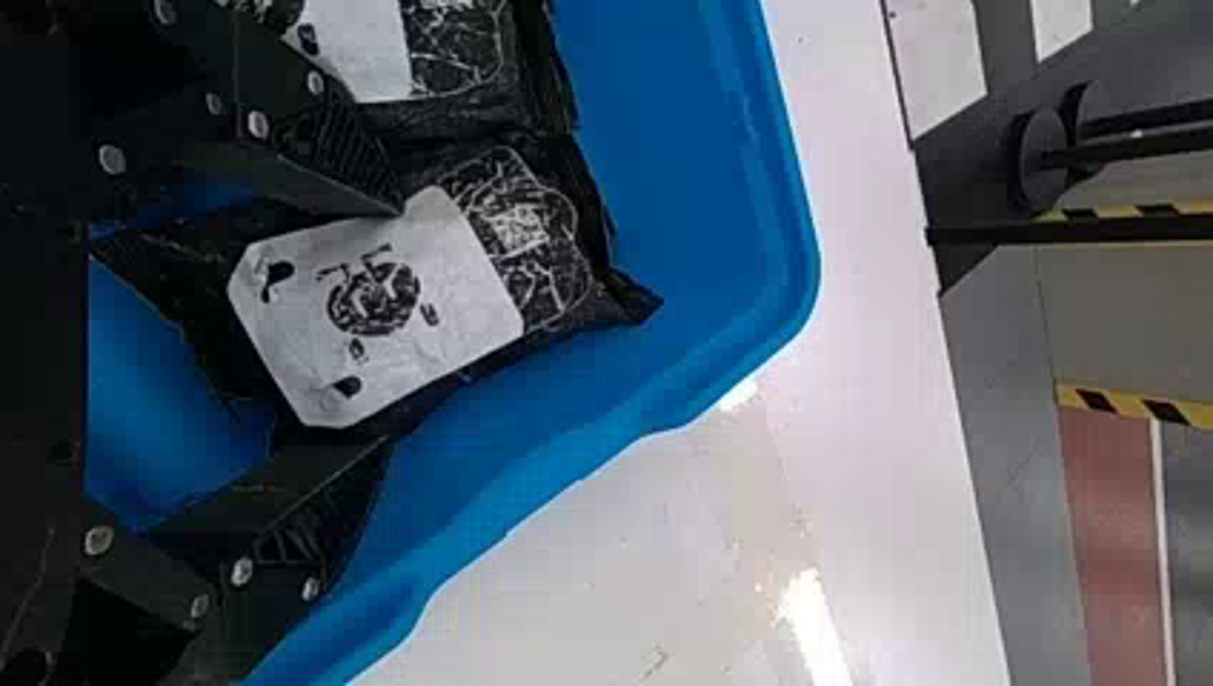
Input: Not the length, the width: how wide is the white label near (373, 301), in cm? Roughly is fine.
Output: 6
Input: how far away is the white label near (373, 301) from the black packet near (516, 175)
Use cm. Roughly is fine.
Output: 6
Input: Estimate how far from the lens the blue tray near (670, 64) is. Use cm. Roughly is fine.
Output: 19
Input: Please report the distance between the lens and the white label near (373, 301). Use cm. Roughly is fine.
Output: 16
